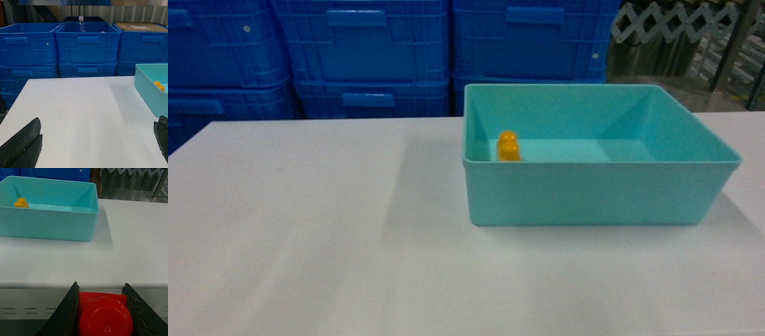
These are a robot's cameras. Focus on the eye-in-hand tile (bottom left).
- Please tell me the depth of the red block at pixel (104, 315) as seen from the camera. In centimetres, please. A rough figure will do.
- Close to 7 cm.
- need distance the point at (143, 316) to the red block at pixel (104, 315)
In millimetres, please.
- The distance is about 19 mm.
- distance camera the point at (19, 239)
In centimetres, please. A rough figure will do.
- I'd say 42 cm.
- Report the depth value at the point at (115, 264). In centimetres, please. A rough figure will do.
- It's 37 cm away.
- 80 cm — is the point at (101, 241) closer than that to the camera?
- yes
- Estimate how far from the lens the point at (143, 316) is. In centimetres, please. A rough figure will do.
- Somewhere near 7 cm.
